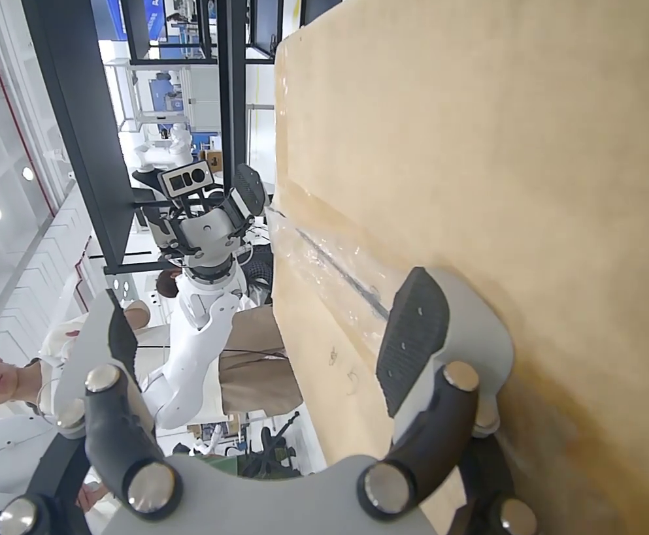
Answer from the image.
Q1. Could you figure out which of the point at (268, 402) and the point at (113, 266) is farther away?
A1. That's the point at (268, 402).

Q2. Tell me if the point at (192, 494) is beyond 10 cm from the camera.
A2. No.

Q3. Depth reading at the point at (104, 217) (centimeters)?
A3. Depth: 62.5 cm.

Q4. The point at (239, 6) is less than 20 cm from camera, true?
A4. No.

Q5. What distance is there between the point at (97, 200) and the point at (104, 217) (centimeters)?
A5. Somewhere around 4.4 cm.

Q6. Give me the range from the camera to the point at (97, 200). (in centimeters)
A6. About 59.6 cm from the camera.

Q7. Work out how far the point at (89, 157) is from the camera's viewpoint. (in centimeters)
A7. Around 56.4 cm.

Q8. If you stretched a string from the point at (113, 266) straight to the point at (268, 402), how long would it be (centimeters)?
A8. That's roughly 58.3 cm.

